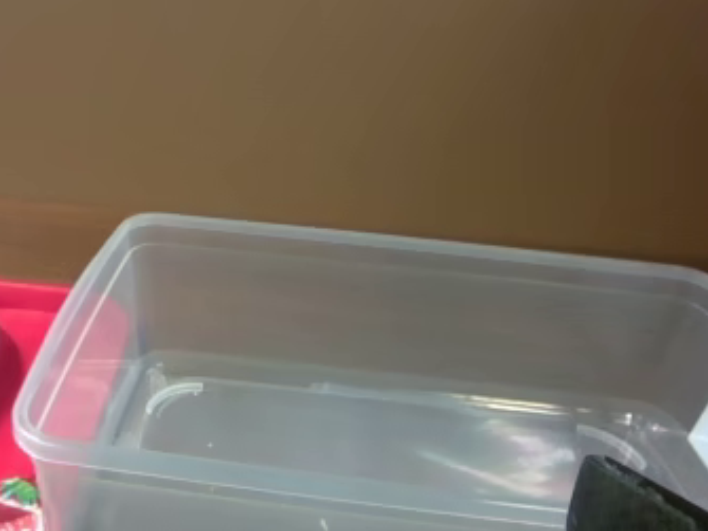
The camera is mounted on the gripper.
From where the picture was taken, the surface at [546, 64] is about 58.2 cm away.
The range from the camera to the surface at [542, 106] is 59.9 cm.
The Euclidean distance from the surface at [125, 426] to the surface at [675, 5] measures 51.5 cm.
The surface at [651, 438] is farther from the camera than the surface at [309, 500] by 18.7 cm.
